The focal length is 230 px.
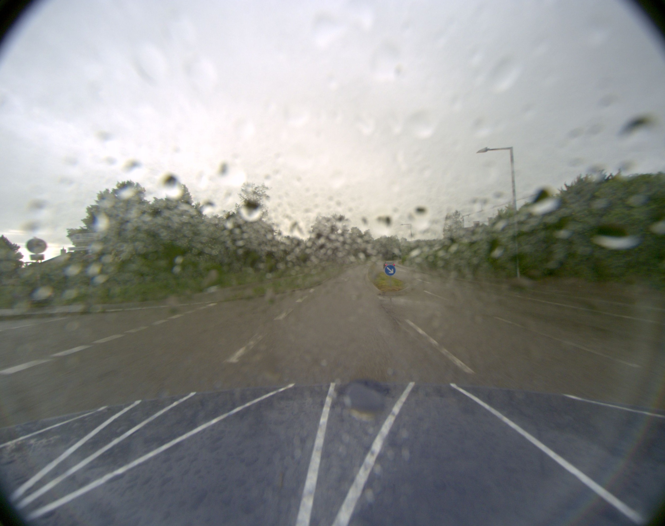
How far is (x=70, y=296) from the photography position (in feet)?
35.6

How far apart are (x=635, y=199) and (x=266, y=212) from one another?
21.3m

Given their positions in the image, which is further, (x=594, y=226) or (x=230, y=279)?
(x=230, y=279)

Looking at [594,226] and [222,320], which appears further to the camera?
[594,226]

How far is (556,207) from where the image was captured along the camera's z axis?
43.1 ft

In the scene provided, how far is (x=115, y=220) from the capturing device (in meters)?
23.4

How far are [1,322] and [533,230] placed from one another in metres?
22.2

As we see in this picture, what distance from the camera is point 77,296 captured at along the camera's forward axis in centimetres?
1021

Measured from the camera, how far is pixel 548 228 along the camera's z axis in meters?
12.0

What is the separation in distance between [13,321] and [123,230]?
2107cm

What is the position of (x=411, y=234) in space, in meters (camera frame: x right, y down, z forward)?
(14.53, -5.75, 43.57)

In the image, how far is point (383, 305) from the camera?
8890mm

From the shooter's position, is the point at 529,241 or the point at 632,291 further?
the point at 529,241

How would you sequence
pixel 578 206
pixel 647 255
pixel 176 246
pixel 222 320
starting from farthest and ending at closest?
1. pixel 176 246
2. pixel 578 206
3. pixel 647 255
4. pixel 222 320

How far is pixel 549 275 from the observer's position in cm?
1211

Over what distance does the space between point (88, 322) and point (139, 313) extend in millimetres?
1378

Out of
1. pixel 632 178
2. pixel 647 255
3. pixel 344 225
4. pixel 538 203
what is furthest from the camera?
pixel 344 225

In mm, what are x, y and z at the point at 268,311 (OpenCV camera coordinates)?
(-2385, 1651, 8495)

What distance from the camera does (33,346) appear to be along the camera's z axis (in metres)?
5.00

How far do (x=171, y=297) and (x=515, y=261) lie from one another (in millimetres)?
19237

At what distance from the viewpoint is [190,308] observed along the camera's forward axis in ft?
30.3

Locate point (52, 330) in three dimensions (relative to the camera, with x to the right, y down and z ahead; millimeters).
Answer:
(-7518, 1733, 6251)

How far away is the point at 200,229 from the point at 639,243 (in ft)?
95.1
